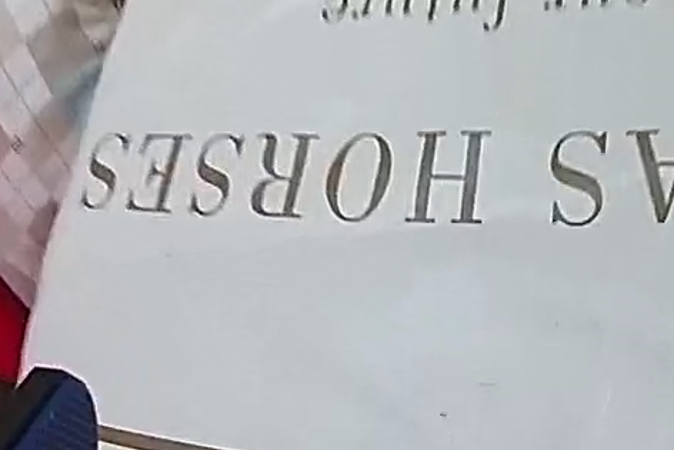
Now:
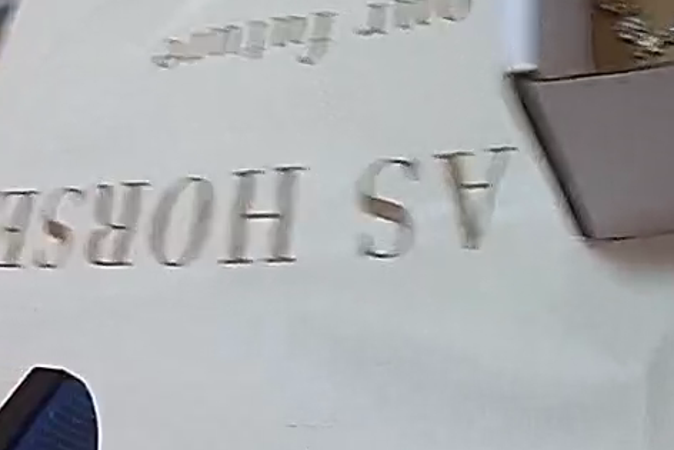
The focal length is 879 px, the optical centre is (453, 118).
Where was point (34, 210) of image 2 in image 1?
[186, 155]
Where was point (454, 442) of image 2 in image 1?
[645, 403]
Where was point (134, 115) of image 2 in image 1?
[298, 66]
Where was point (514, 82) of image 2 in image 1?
out of view
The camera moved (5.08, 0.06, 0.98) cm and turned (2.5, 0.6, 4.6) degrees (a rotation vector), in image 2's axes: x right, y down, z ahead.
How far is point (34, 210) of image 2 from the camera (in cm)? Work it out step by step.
In image 1: (186, 155)
Lens distortion: too large to triangulate
Depth by eye ≈ 27.2 cm
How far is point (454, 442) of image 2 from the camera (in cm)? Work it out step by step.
In image 1: (645, 403)
Lens distortion: too large to triangulate
Depth by eye ≈ 19.3 cm
